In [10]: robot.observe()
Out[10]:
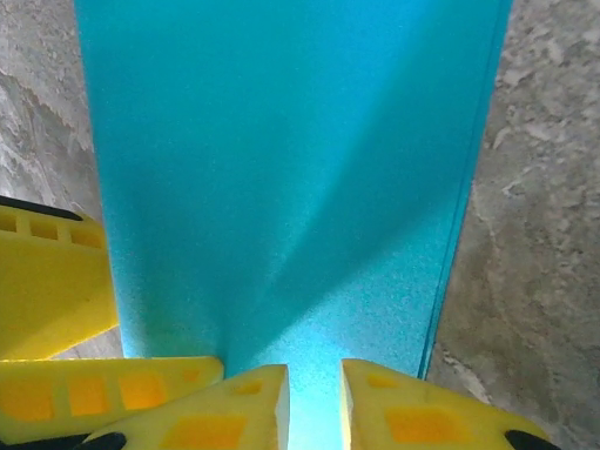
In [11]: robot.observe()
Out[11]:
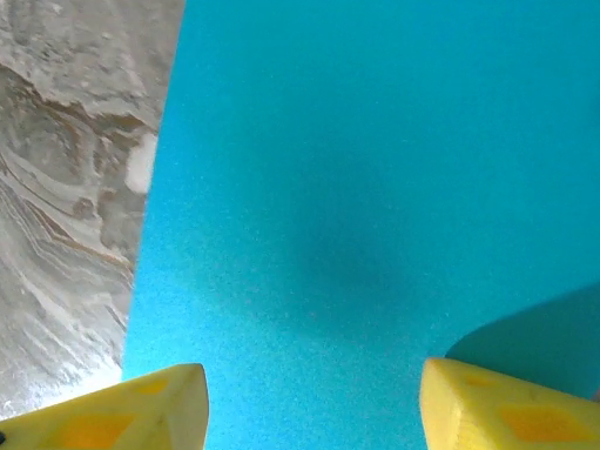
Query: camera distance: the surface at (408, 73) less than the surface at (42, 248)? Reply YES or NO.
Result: YES.
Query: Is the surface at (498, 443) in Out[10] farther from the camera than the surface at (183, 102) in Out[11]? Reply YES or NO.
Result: NO.
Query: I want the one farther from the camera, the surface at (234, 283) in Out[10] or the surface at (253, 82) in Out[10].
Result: The surface at (234, 283) in Out[10].
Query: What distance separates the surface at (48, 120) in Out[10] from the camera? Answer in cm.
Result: 19.1 cm.
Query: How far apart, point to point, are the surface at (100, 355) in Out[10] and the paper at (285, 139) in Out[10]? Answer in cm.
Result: 18.3 cm.
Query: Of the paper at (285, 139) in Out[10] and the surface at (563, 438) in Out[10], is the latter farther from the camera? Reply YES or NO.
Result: NO.
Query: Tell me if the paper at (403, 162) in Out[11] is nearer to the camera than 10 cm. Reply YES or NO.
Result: YES.
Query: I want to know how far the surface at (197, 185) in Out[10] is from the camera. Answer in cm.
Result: 11.1 cm.
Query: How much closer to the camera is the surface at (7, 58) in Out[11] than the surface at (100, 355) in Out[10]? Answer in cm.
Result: 10.0 cm.
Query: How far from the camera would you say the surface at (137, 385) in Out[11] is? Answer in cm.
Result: 8.1 cm.
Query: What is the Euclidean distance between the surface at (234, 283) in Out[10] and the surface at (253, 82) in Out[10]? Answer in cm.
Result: 4.9 cm.
